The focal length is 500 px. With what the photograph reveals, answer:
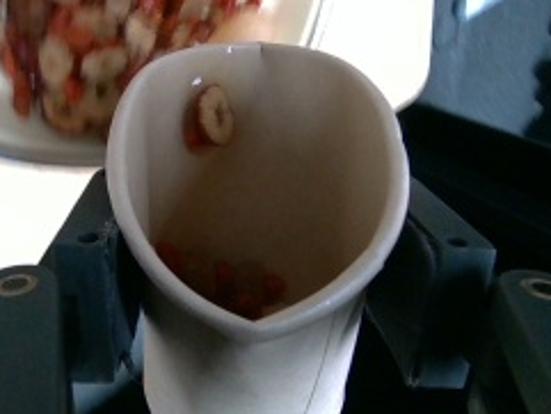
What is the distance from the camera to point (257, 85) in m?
0.114

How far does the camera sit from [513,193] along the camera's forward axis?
4.469 ft

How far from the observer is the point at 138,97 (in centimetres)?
9.0

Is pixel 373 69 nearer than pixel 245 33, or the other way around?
pixel 245 33

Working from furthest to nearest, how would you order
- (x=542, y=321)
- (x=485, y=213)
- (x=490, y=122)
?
1. (x=490, y=122)
2. (x=485, y=213)
3. (x=542, y=321)

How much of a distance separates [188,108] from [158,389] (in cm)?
6.0

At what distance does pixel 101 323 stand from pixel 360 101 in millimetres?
61

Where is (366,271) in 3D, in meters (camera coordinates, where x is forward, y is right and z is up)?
(0.074, 0.013, -0.009)

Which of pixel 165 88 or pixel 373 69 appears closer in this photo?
pixel 165 88

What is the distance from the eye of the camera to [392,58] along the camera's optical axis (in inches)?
17.11

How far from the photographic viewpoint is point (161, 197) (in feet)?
0.380

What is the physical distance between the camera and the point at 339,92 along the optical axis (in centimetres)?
10.1

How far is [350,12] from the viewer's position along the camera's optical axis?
377 mm

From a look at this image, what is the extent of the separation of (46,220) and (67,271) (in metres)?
0.256

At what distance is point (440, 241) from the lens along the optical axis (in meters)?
0.077

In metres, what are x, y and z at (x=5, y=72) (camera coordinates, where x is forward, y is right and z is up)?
(0.145, -0.085, 0.042)

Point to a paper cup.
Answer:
[257, 255]

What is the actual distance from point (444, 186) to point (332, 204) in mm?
1387
